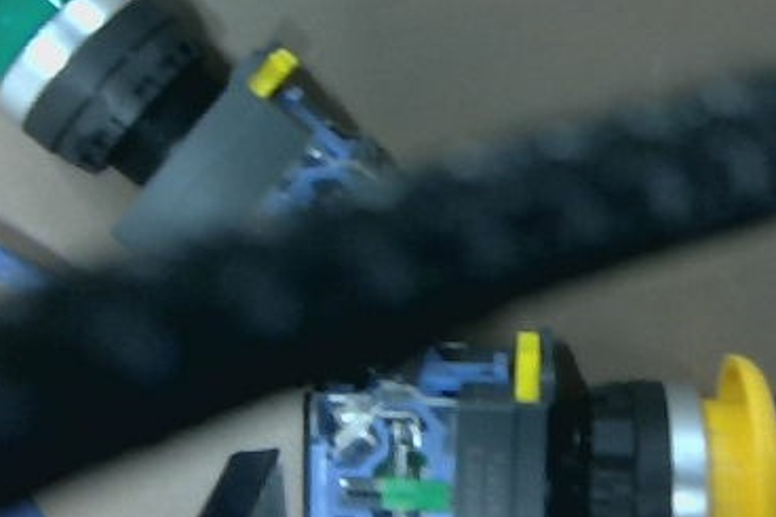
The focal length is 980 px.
If the robot collected items in top-down order as shown in the photo, which of the green-capped push-button near (95, 83) or the yellow-capped push-button near (547, 473) would be collected later? the yellow-capped push-button
If the green-capped push-button near (95, 83) and the yellow-capped push-button near (547, 473) were packed into a tray keeping their left-to-right order from the photo, which end would the green-capped push-button near (95, 83) go in, left or right? left
If the yellow-capped push-button near (547, 473) and the green-capped push-button near (95, 83) swapped places, which way would the green-capped push-button near (95, 83) have to move across the image, right or left? right
